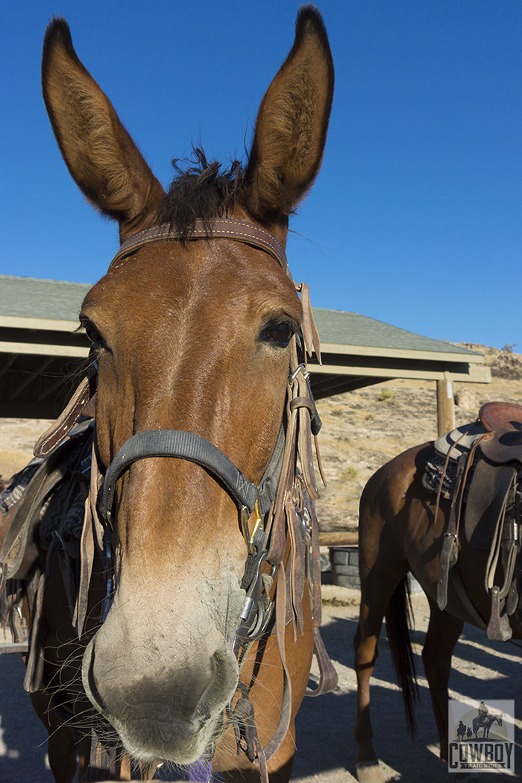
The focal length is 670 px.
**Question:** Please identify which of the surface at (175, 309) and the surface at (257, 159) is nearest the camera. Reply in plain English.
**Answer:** It's the surface at (175, 309).

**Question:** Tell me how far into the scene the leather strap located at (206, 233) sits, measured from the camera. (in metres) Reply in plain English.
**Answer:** The camera is 0.839m from the leather strap located at (206, 233).

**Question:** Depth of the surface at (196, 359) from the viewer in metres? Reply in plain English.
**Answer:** I'd estimate 0.743m.

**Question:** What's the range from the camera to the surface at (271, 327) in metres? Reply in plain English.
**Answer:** It's 0.810m away.

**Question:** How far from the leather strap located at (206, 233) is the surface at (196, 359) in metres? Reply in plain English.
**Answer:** Somewhere around 0.188m.

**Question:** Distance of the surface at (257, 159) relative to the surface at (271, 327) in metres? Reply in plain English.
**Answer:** About 0.267m apart.

